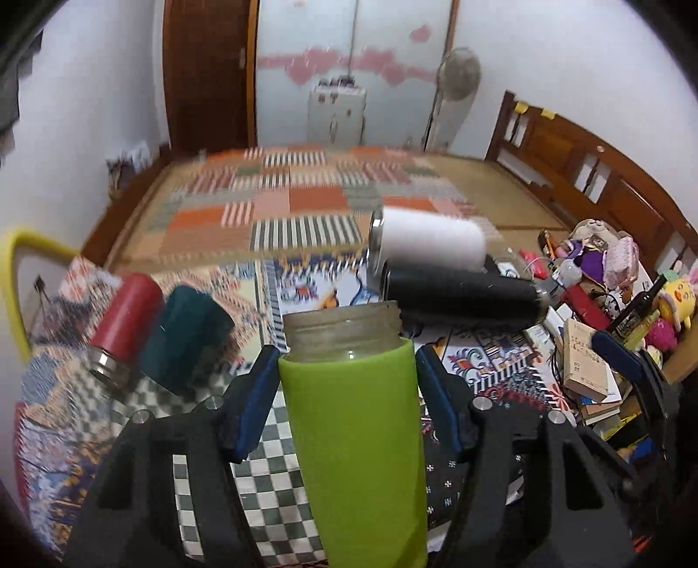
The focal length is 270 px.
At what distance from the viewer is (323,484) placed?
0.302ft

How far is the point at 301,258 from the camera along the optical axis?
1.164 feet

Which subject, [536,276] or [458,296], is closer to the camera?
[458,296]

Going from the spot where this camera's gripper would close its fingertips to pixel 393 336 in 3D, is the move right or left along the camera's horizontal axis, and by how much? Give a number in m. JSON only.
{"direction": "right", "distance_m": 0.018}

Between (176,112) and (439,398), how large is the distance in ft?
9.680

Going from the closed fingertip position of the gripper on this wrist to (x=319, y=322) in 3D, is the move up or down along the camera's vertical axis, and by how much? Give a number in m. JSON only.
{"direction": "up", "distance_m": 0.019}

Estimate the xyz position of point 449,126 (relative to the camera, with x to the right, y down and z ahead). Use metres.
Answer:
(0.822, -1.277, 1.828)

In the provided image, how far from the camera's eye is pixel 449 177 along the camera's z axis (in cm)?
111.5

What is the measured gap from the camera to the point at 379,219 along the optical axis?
29.6cm

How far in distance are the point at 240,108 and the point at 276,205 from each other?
202.8 centimetres

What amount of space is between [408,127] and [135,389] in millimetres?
2400

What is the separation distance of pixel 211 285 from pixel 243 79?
251.1 centimetres

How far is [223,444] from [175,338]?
6.14 inches

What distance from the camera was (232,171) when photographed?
0.962 metres

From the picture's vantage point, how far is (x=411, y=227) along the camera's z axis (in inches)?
11.12

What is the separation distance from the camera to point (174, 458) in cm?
15.7

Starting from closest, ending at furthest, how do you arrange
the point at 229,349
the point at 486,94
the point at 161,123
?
the point at 229,349, the point at 486,94, the point at 161,123

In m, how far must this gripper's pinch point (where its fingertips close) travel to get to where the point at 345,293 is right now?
0.186

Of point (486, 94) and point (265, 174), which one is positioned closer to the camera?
point (265, 174)

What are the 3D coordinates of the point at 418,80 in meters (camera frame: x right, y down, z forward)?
(0.560, -1.631, 1.672)

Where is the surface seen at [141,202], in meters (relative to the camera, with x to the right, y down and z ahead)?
(-0.790, -0.300, 0.760)

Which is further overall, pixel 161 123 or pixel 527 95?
pixel 161 123

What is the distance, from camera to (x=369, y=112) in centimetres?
183.1

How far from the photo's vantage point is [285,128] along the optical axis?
70.64 inches

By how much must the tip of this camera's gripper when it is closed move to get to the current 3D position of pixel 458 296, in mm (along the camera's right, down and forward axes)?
(108, -20, 119)

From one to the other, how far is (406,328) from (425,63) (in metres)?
2.276

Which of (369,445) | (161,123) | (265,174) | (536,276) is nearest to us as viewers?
(369,445)
